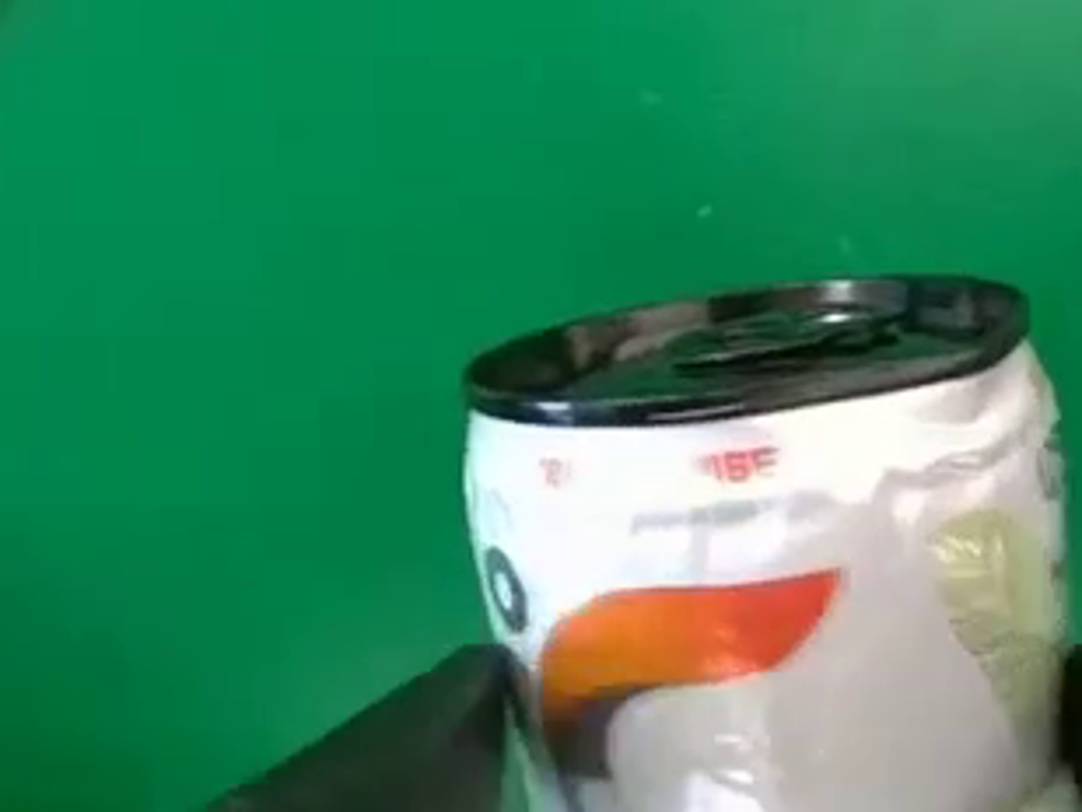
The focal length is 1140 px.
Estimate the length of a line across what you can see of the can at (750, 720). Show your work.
Actual size ~ 4.5 cm
Endpoints: (525, 729), (1057, 708)
Size in the image = sqrt((1057 - 525)**2 + (729 - 708)**2) = 532 px
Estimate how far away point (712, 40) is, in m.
0.122
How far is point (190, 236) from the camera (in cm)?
12.3
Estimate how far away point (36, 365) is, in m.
0.125
